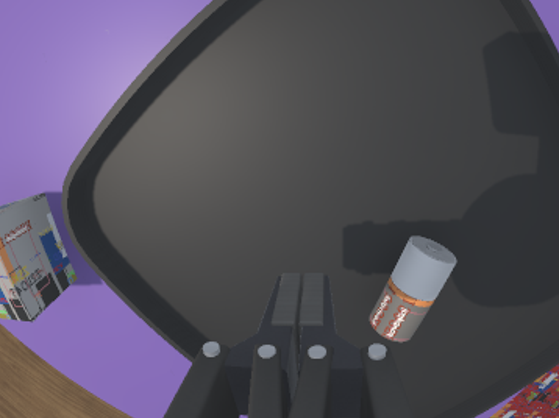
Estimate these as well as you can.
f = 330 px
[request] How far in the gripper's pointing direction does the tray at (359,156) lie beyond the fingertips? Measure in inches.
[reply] 1.8 in
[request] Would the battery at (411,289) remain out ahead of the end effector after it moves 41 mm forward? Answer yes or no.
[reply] No
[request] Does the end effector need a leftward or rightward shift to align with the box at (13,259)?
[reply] Left
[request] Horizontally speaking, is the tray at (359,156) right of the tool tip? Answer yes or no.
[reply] Yes
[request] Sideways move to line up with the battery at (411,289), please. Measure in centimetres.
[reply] Right: 4.8 cm
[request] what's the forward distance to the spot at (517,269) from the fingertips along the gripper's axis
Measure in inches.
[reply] 1.9 in
